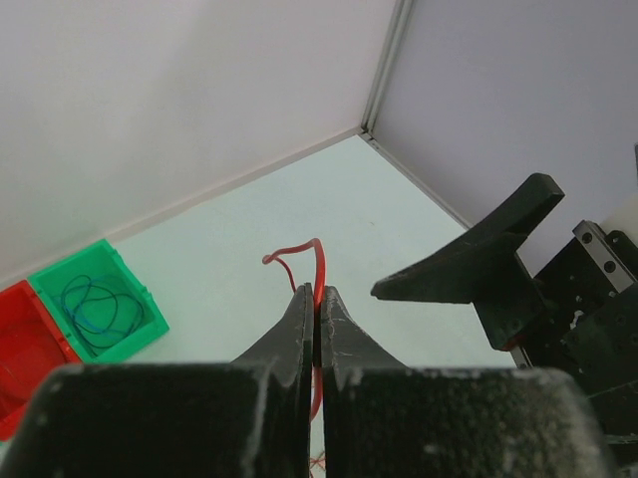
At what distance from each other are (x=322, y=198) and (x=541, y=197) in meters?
0.664

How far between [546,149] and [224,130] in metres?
0.612

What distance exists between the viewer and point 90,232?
702 millimetres

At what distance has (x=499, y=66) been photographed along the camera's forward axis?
0.726m

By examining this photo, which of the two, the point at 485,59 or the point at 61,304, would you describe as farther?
the point at 485,59

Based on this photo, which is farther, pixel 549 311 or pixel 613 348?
pixel 549 311

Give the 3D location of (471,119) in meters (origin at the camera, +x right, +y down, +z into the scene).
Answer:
(0.316, -0.260, 0.823)

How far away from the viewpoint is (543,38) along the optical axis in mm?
652

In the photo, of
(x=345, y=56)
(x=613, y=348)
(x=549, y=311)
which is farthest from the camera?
(x=345, y=56)

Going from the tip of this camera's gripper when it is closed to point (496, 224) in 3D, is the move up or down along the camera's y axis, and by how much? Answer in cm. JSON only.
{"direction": "up", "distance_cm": 2.8}

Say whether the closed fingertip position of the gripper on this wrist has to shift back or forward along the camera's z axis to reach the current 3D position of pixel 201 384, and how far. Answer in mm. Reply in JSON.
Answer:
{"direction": "back", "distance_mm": 116}

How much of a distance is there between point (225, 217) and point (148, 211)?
149 millimetres

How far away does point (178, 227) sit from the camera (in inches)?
30.02

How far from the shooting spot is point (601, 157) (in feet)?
2.192

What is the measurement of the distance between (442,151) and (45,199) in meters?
0.794

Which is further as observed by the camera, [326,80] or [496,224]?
[326,80]

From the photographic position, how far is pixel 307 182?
884 millimetres

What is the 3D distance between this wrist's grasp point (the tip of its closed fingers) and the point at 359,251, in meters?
0.650

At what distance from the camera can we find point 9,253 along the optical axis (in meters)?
0.627

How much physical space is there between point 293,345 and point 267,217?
2.414ft

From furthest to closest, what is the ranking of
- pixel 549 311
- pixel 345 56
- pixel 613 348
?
pixel 345 56
pixel 549 311
pixel 613 348

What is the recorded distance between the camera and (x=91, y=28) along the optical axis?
47.4cm

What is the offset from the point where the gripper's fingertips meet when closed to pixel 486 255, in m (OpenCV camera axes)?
(0.103, -0.009, 0.089)

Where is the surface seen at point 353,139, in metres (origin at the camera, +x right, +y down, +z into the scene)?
(0.079, -0.261, 0.994)

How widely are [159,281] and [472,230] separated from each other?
0.596m

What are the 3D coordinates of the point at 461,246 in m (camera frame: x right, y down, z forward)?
(0.086, 0.003, 0.240)

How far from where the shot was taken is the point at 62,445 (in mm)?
30
